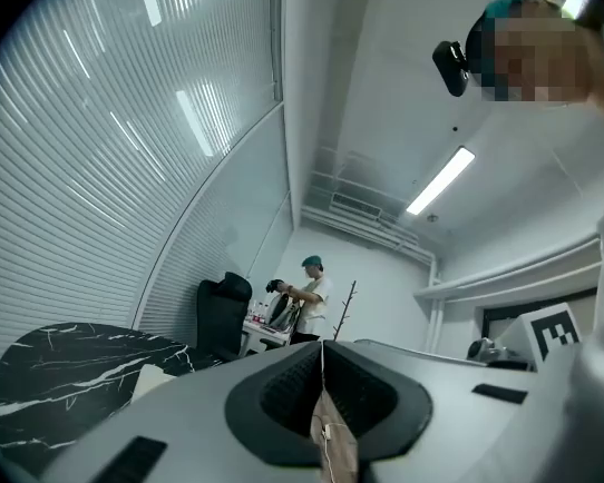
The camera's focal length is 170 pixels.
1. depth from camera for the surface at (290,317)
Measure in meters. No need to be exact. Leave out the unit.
1.60
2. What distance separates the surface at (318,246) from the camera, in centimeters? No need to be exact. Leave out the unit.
305
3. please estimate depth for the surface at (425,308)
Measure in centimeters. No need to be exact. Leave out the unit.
257
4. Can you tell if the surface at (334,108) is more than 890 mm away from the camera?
Yep.
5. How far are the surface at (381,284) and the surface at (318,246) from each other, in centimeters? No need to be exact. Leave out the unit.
136
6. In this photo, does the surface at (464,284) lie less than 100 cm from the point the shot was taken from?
Nope.
